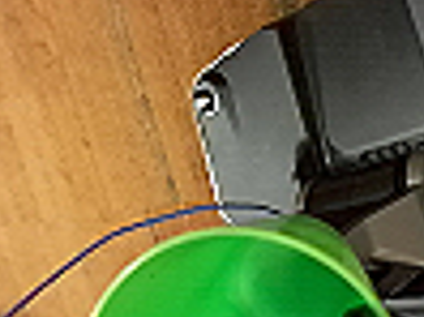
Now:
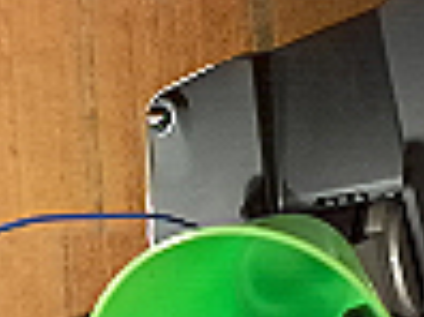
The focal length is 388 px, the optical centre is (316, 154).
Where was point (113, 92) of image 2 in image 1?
[157, 74]
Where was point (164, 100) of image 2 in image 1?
[205, 82]
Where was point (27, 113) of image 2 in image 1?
[88, 107]
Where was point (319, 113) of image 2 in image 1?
[349, 71]
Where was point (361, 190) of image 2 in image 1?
[402, 139]
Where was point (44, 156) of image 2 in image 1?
[113, 143]
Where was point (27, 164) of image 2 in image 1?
[100, 153]
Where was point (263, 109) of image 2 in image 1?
[296, 75]
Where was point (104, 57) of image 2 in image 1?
[141, 43]
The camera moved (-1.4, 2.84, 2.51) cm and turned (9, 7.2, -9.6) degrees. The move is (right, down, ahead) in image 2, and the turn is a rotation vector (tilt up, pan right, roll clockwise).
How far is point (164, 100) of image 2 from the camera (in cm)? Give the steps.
Same point in image 1: (205, 82)
Lens distortion: small
Without the rotation = (205, 82) rotated by (-9, -7.2, 9.6) degrees = (162, 120)
Parallax in y = 120 - 100 = 20 px
Pixels from centre = 120 - 154 = -34 px
Depth = (focal length · move down - pixels from centre · move ahead) / parallax = (388 · 2.84 - (-34) · 2.51) / 20 = (1101.92 - (-85.34)) / 20 = 1187.26 / 20 = 59.4 cm
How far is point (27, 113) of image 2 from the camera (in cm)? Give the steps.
Same point in image 1: (88, 107)
Lens distortion: small
Without the rotation = (88, 107) rotated by (-9, -7.2, 9.6) degrees = (28, 122)
Parallax in y = 122 - 113 = 9 px, too small to triangulate
Estimated depth ≈ 126.8 cm
